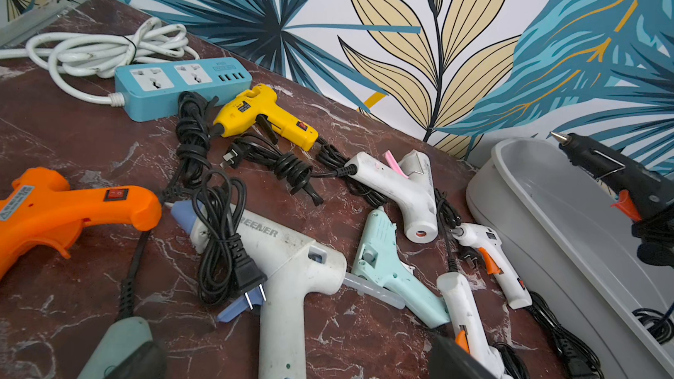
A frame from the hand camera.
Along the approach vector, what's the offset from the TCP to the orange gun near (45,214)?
4.1 in
